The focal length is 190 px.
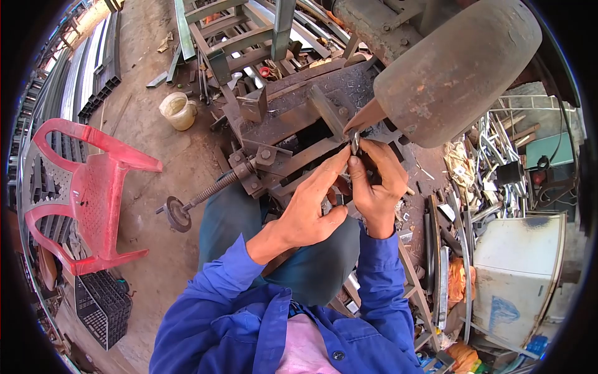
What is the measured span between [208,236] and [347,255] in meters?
0.367

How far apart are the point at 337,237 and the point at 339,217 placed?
0.240 metres

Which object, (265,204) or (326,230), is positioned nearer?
(326,230)

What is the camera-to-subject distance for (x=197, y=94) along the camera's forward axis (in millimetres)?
792

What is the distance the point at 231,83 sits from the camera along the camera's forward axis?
81.1cm

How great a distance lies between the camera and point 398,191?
0.214 meters

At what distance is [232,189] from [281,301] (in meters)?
0.305

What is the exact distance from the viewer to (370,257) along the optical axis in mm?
307

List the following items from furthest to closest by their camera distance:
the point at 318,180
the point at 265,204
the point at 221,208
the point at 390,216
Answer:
the point at 265,204 > the point at 221,208 > the point at 390,216 > the point at 318,180

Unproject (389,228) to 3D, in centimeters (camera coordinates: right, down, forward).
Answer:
(14.7, 6.7, 28.8)

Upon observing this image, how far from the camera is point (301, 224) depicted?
24.3 cm

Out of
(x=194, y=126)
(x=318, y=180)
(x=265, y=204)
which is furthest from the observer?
(x=194, y=126)

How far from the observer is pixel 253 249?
289 millimetres

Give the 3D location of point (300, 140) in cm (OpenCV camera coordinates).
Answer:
(-0.2, -16.6, 65.1)

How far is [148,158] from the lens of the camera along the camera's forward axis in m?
0.644

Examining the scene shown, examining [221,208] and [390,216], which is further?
[221,208]

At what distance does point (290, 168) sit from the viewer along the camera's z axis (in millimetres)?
473

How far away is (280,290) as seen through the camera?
37.7 cm

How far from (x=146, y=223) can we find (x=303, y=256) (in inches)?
31.96

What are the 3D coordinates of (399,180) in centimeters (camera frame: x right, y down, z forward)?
(12.0, -0.9, 21.3)

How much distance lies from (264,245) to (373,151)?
0.673ft

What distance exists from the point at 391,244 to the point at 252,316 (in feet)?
0.805

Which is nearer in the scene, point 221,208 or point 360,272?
point 360,272
